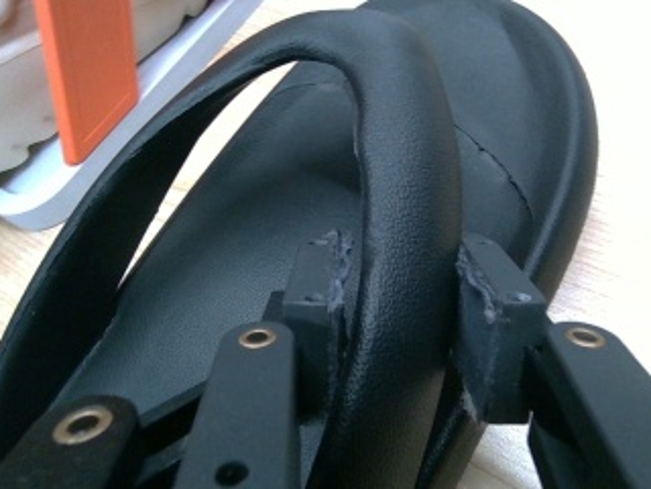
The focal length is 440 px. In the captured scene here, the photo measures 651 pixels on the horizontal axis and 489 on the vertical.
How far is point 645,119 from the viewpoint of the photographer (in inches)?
5.62

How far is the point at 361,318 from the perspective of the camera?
0.074 metres

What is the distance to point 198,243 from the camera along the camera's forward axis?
157 mm

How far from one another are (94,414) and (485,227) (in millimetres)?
86

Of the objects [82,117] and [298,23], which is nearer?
[298,23]

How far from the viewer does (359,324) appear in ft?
0.244

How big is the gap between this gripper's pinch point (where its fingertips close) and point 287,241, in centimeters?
4.2

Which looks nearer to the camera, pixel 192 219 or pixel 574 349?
pixel 574 349

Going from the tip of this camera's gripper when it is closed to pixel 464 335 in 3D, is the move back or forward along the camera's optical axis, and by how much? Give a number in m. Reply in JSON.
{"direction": "back", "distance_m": 0.035}

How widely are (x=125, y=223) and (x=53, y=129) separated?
0.263 ft

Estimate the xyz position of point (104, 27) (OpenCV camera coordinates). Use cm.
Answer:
(-8.0, -7.9, 16.8)

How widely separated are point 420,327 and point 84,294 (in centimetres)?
10.9

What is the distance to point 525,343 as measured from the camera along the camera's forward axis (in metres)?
0.067

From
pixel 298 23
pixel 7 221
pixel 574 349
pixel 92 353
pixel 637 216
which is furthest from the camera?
pixel 7 221

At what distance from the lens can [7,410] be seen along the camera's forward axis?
120mm

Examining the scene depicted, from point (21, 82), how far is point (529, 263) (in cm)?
18.8

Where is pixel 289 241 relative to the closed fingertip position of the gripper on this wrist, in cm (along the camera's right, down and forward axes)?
(-2.8, -0.7, 2.8)

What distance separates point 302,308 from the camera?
72 mm

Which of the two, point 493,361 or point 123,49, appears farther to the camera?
point 123,49

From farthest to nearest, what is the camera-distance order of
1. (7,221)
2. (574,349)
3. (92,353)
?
1. (7,221)
2. (92,353)
3. (574,349)

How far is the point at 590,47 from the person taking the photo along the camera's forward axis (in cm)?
16.2

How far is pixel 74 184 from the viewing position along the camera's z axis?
0.182m

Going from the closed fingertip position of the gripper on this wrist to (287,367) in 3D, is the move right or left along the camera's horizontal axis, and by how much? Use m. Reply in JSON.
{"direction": "left", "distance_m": 0.023}

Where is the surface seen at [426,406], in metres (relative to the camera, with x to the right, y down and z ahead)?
(0.018, 0.029, 0.077)

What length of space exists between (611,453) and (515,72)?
0.117 meters

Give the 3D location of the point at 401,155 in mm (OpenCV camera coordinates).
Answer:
(14, -16, 79)

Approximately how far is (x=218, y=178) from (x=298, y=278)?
0.099 metres
